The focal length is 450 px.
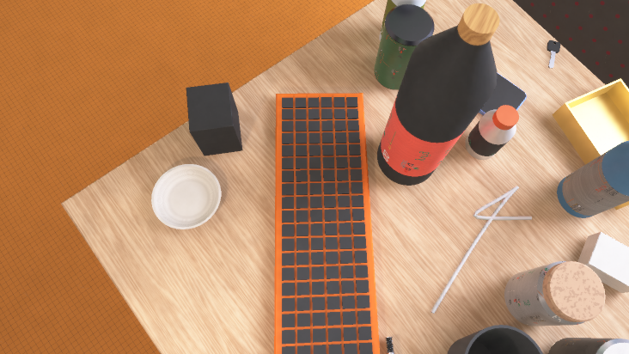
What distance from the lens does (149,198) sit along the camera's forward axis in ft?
2.08

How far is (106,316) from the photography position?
4.624ft

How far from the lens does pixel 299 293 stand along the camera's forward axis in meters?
0.58

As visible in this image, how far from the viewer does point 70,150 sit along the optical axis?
1.58 metres

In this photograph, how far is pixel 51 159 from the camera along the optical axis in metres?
1.57

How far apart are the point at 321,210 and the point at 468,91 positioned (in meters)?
0.27

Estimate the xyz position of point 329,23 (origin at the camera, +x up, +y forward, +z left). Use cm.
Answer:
(60.0, 176.1, -6.0)

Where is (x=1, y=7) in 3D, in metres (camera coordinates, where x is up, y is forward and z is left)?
(0.639, 1.770, 1.174)

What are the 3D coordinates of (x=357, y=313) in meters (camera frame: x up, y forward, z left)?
(-0.172, 0.571, -0.054)

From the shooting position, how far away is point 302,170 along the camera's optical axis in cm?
63.0

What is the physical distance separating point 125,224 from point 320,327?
0.967ft

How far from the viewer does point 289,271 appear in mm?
585

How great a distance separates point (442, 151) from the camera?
52.7cm

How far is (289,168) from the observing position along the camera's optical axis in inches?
24.88
